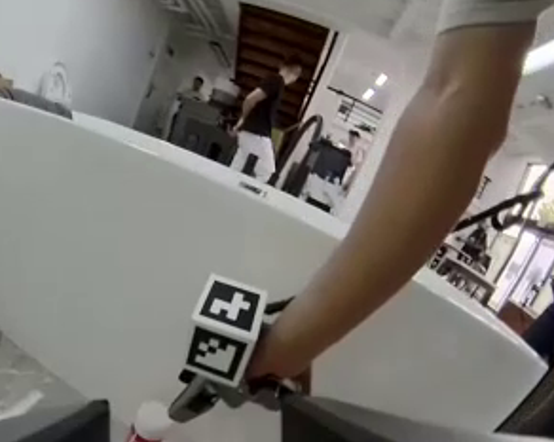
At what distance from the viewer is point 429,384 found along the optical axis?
39.8 cm

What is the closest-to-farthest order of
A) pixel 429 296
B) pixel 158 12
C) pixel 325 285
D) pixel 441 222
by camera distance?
1. pixel 441 222
2. pixel 325 285
3. pixel 429 296
4. pixel 158 12

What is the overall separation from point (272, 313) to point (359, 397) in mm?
255

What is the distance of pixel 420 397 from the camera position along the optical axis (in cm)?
40.1

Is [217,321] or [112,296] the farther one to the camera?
[112,296]

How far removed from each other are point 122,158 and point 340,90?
481.2cm

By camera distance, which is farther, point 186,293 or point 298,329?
point 186,293

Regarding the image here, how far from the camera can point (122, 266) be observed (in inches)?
16.17

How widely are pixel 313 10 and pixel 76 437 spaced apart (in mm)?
4041

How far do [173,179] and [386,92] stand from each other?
471.6 cm

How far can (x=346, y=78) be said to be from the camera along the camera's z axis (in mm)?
4426

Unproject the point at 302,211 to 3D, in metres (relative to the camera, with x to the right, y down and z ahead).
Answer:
(0.091, -0.034, 1.041)

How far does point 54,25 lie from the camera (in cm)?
212.9

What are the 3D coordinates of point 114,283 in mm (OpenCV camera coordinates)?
(-268, 102, 416)

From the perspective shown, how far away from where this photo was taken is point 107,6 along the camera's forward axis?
2.732m

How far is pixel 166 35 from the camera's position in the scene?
4.293 meters

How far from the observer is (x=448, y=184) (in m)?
0.203

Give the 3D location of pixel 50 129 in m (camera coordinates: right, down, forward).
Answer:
(-0.379, -0.177, 0.391)

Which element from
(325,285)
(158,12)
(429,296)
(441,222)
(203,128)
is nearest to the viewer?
(441,222)

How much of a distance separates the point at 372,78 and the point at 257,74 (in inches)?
69.08

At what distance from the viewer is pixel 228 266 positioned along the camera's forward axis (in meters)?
0.398

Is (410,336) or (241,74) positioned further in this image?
(241,74)

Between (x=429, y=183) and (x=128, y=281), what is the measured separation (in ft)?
1.394
